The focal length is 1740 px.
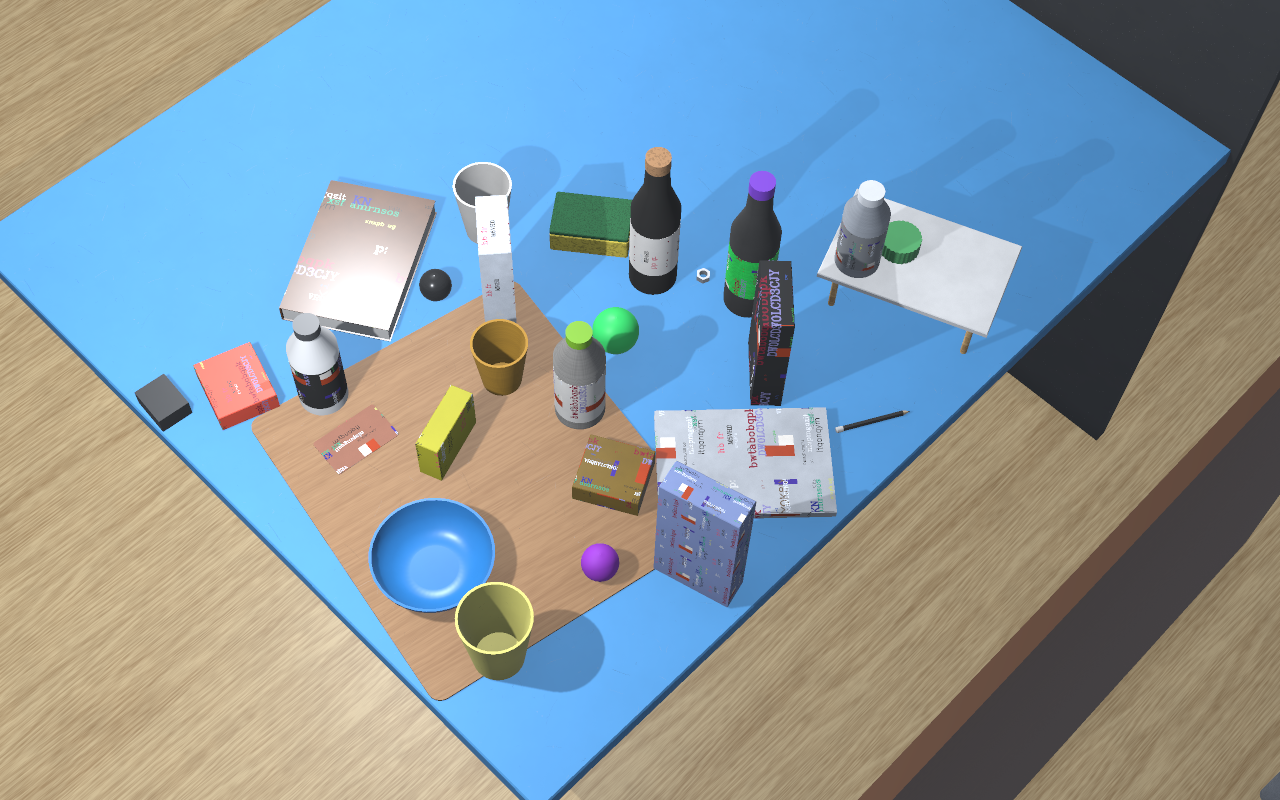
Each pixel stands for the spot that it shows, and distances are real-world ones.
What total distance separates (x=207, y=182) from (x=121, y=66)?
1224 millimetres

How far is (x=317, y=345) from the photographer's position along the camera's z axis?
1956 millimetres

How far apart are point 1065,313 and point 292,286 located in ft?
3.136

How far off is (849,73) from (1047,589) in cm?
94.3

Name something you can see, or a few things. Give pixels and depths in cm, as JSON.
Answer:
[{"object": "block", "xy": [163, 402], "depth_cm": 203.7}, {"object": "bowl", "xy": [431, 554], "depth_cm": 196.2}]

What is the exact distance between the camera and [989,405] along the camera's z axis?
9.759 feet

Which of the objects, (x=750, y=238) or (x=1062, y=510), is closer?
(x=750, y=238)

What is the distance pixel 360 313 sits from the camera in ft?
6.905

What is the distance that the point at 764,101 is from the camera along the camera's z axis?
91.52 inches

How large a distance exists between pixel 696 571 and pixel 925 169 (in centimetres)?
68.2

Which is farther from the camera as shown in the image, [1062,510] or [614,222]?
[1062,510]

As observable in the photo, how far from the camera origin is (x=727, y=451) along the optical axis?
2.030 meters

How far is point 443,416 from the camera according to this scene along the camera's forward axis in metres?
1.982

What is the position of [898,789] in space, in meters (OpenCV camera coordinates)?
(0.209, 0.315, 1.413)

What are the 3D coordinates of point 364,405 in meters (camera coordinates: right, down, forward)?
(-0.326, 0.007, 2.065)

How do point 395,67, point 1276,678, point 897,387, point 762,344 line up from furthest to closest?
1. point 1276,678
2. point 395,67
3. point 897,387
4. point 762,344

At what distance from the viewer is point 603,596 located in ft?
6.379

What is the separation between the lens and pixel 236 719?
2.656 meters
